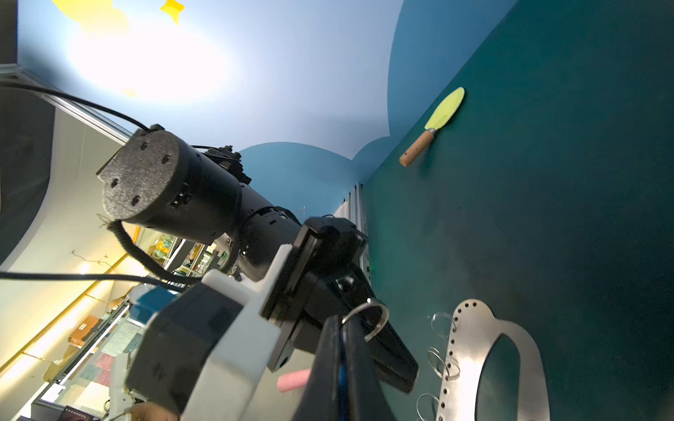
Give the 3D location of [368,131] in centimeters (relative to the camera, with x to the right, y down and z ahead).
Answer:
(8.1, -16.2, 67.4)

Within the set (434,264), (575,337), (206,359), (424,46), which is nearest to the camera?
(206,359)

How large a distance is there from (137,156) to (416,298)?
0.312m

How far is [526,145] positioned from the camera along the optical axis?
28.3 centimetres

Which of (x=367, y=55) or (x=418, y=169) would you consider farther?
(x=367, y=55)

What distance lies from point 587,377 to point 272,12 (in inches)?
28.42

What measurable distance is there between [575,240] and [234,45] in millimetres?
717

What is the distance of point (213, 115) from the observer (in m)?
0.678

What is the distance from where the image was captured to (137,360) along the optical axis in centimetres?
7.9

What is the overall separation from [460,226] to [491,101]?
21.5 centimetres

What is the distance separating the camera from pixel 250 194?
0.209 m

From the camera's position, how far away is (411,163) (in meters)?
0.476

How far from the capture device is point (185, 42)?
59.3cm

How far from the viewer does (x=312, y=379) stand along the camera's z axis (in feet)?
0.208

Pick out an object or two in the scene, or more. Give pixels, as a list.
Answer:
- metal split ring (368, 318)

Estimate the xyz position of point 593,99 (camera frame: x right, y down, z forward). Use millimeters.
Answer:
(260, -88, 242)

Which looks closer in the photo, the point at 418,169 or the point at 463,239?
the point at 463,239

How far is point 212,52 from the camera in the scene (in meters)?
0.602
